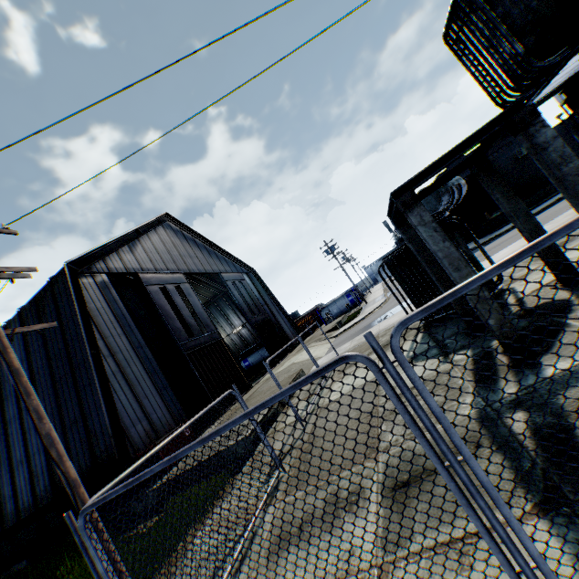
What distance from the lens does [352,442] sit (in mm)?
5827

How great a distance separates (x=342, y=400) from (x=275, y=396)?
22.6ft

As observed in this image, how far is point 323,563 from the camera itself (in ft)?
11.4

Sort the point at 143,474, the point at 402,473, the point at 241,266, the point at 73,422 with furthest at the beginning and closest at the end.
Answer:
1. the point at 241,266
2. the point at 73,422
3. the point at 402,473
4. the point at 143,474

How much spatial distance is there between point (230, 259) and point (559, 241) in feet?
92.0

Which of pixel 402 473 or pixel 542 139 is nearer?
pixel 402 473

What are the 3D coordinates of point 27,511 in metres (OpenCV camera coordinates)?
(-11.95, 10.15, 13.35)

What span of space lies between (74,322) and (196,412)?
8042 millimetres

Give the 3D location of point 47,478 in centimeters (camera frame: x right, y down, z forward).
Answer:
(-1082, 844, 1309)

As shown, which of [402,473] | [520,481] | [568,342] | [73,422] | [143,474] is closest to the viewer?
[143,474]

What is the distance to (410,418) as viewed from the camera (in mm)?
2045

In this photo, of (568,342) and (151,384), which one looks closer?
(568,342)

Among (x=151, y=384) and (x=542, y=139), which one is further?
(x=151, y=384)

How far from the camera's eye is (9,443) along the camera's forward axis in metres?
14.6

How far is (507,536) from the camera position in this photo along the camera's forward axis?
1.91 m

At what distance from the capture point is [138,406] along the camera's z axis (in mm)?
13793

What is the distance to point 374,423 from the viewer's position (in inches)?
237

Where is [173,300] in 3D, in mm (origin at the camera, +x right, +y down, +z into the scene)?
(-8039, 730, 20350)

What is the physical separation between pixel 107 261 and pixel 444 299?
776 inches

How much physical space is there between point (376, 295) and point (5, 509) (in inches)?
1525

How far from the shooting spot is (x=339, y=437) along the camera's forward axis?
6.39 meters

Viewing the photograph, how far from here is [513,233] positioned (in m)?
19.5

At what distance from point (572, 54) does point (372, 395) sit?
7.65 m
